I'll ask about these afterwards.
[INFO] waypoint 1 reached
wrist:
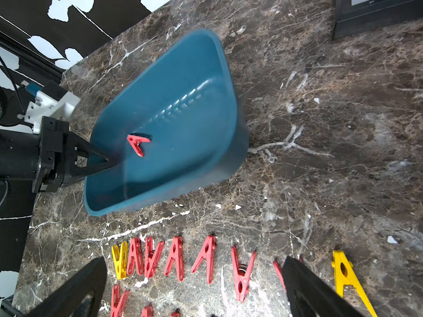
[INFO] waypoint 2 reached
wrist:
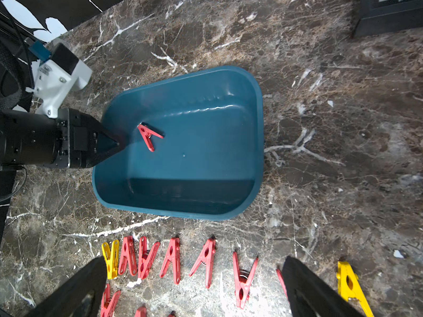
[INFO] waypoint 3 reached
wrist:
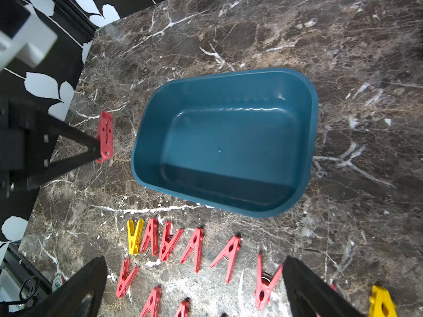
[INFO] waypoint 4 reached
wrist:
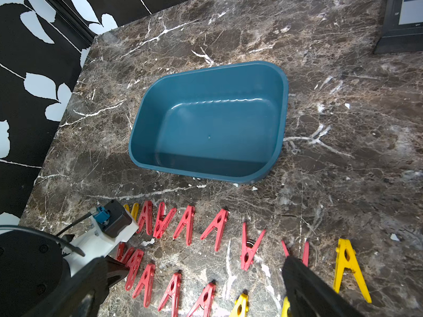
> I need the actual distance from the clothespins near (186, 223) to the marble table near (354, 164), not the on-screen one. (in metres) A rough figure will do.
0.24 m.
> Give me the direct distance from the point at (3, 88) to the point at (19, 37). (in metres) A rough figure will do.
0.16 m.
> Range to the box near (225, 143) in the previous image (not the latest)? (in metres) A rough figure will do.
0.29 m.
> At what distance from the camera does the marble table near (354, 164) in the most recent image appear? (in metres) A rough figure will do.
0.24 m.
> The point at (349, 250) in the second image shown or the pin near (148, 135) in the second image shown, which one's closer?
The point at (349, 250) in the second image shown.
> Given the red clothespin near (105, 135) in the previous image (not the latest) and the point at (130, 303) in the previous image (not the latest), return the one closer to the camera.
The red clothespin near (105, 135) in the previous image (not the latest).
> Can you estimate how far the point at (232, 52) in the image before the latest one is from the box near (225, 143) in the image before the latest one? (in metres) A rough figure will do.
0.17 m.
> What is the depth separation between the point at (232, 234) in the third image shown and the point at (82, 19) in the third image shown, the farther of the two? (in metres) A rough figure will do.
0.34 m.
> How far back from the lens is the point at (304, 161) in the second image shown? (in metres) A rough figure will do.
0.23 m.
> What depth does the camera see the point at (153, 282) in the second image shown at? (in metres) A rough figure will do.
0.26 m.
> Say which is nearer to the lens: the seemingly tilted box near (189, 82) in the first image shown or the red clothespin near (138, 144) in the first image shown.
The seemingly tilted box.
